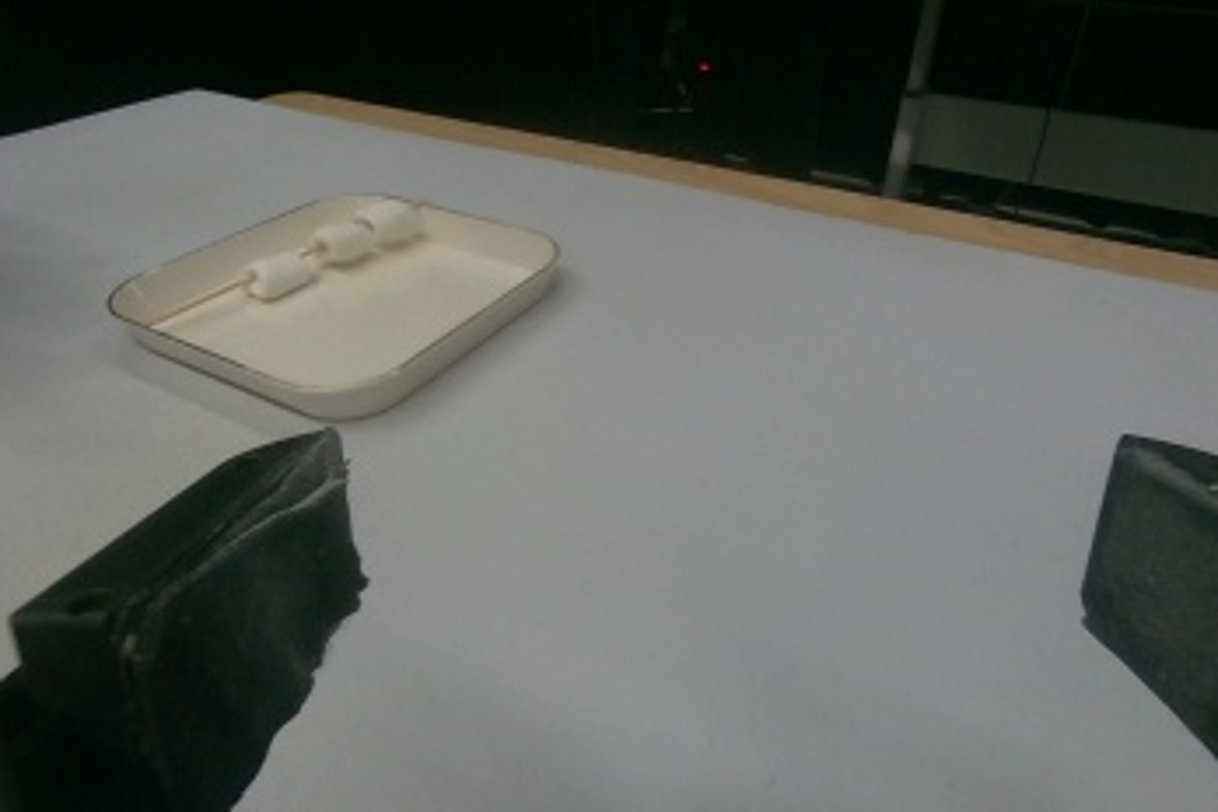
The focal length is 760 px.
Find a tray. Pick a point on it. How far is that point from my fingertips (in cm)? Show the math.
Where the fingertips would meet: at (699, 463), depth ≈ 11.2 cm
Tray: at (425, 358), depth ≈ 28.0 cm
Ahead = object depth − fingertip depth = 28.0 − 11.2 = 16.8 cm
Right of the fingertips ≈ -8.8 cm
Down from the fingertips ≈ -2.9 cm
Straight-line distance = √(ahead² + right² + down²) = √(16.8² + (-8.8)² + (-2.9)²) = 19.2 cm
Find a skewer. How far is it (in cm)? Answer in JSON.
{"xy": [320, 253], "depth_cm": 37.9}
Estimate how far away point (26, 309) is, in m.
0.34
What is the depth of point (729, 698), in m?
0.19
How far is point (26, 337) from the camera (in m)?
0.32
